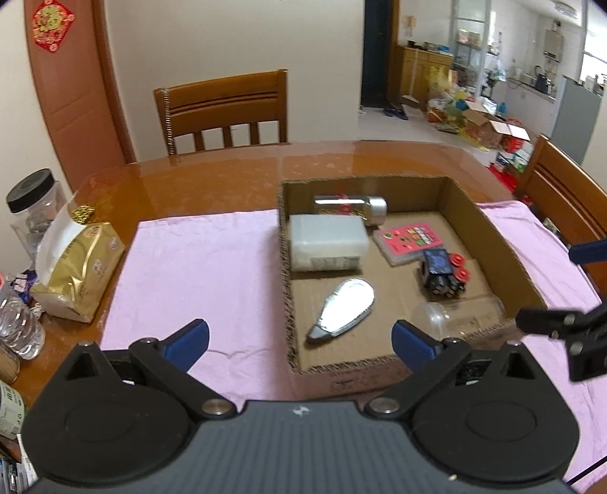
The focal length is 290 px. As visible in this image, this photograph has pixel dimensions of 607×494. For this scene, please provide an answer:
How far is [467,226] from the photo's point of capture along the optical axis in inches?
13.39

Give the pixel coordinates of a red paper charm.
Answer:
(52, 22)

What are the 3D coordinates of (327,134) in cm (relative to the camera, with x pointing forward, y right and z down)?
(210.7, 18.7, -87.7)

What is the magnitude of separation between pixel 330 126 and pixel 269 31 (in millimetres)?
873

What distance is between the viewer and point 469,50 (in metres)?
2.778

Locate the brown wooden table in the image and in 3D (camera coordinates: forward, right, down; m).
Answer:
(212, 180), at (0.495, -0.166, -0.121)

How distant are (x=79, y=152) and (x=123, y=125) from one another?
1.887 ft

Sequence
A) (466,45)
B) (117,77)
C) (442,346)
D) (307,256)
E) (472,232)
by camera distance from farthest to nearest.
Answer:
(466,45) → (117,77) → (472,232) → (307,256) → (442,346)

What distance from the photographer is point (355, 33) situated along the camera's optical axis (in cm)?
155.6

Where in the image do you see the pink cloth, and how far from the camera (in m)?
[197,273], 0.335 m

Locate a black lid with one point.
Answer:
(30, 199)

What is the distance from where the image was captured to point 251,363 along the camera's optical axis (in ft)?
0.834

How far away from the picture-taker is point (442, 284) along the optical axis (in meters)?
0.272

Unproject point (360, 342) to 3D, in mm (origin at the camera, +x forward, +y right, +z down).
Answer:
(258, 55, 90)

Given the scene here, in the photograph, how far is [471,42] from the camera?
2677 millimetres

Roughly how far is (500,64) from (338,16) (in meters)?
3.227

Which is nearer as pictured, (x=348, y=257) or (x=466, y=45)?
(x=348, y=257)

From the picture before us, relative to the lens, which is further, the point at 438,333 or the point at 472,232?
the point at 472,232

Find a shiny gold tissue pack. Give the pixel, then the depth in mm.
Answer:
[79,269], 269 mm

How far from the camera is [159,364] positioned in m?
0.076

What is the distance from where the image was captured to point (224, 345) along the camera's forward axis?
0.267 meters

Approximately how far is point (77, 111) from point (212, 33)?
99.8cm
